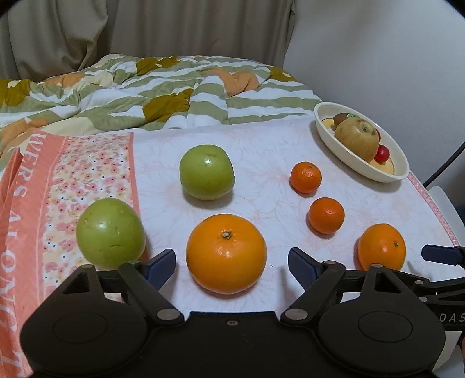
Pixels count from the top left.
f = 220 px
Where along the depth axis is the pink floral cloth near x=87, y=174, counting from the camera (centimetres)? Around 20.3 cm
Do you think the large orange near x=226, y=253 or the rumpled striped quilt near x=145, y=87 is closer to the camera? The large orange
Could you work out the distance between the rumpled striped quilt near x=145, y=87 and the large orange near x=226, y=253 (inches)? Around 31.5 in
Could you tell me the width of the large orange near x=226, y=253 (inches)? Around 2.2 in
